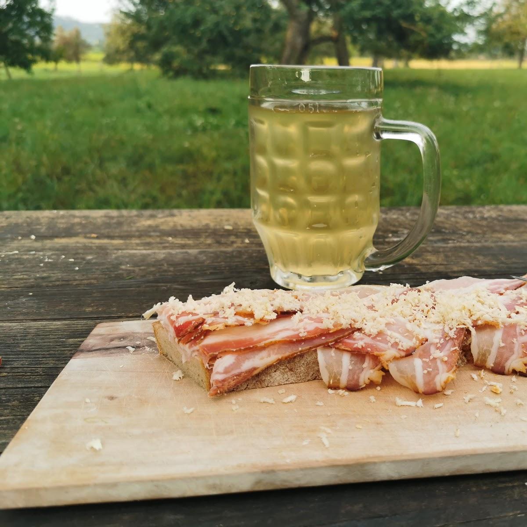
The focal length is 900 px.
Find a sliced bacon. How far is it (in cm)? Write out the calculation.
Position in the image: (260, 335)
Opposite edges: (192, 350), (350, 331)
Span in pixels = sqrt((350 - 192)^2 + (350 - 331)^2) = 159 px
Real span ≈ 9.2 cm
Distance from the camera = focal length * real span / span in pixels = 900 * 9.2 / 159 = 52.1 cm
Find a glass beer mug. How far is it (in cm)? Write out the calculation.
Position in the image: (326, 173)
Opposite edges: (312, 66), (343, 285)
Span in pixels = sqrt((343 - 312)^2 + (285 - 66)^2) = 221 px
Real span ≈ 15.3 cm
Distance from the camera = focal length * real span / span in pixels = 900 * 15.3 / 221 = 62.3 cm
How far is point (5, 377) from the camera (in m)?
0.528
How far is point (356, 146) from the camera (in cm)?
61.0
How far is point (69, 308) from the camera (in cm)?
62.8
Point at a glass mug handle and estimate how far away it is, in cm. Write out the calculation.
Position in the image: (428, 189)
Opposite edges: (402, 259), (419, 123)
Span in pixels = sqrt((419 - 402)^2 + (259 - 123)^2) = 137 px
Real span ≈ 9.5 cm
Distance from the camera = focal length * real span / span in pixels = 900 * 9.5 / 137 = 62.4 cm
